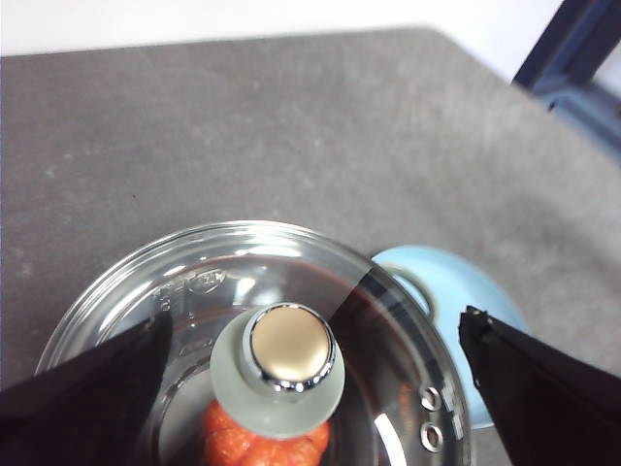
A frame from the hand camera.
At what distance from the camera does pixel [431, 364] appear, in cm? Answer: about 29.4 cm
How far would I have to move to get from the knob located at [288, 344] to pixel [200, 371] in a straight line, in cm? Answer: about 13.4 cm
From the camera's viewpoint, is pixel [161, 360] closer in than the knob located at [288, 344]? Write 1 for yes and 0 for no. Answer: 1
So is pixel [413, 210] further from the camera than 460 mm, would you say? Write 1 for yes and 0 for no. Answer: 1
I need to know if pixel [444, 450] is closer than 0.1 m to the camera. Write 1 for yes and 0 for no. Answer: 0
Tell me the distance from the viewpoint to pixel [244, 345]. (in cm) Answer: about 21.1 cm
